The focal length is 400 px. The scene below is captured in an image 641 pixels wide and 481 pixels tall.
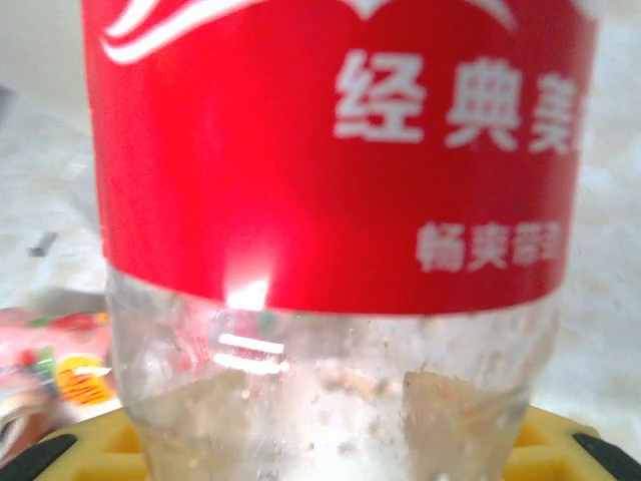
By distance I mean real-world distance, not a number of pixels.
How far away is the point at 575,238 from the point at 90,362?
329mm

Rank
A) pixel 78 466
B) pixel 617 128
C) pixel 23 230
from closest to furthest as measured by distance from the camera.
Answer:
pixel 78 466 → pixel 617 128 → pixel 23 230

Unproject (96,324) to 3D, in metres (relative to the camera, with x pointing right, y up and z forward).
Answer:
(-0.167, -0.059, 0.292)

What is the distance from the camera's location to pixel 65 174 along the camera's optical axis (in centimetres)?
47.2

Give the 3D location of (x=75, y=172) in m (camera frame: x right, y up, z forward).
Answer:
(-0.292, 0.086, 0.465)

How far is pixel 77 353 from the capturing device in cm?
27.4

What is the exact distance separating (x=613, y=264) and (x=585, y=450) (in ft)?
0.708

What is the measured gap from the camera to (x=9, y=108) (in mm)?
592

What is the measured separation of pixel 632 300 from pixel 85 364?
13.62 inches

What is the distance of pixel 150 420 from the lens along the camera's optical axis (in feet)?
0.223

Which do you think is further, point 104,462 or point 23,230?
point 23,230

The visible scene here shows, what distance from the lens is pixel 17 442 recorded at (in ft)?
0.983

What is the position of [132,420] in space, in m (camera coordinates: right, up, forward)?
(-0.033, -0.031, 0.069)

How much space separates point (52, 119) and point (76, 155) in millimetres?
106

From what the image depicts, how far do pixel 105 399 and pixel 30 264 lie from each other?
0.809ft

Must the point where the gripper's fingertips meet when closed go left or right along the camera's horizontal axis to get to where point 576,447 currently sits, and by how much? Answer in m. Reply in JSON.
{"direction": "right", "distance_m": 0.038}

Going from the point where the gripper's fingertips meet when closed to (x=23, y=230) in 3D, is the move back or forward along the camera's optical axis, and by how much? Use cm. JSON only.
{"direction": "forward", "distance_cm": 37.0}

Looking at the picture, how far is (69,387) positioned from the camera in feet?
0.905

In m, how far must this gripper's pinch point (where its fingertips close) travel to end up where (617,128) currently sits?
0.276

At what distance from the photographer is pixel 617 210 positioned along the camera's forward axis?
238 millimetres

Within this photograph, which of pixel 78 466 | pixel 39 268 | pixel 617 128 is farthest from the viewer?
pixel 39 268

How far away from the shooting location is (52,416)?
0.339 meters

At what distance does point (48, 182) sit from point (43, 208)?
1.47 inches

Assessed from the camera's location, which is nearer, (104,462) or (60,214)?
(104,462)

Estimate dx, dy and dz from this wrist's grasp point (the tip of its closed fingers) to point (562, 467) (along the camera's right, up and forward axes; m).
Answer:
(0.035, 0.003, -0.036)

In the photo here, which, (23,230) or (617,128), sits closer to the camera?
(617,128)

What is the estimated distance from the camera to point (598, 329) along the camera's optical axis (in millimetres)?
220
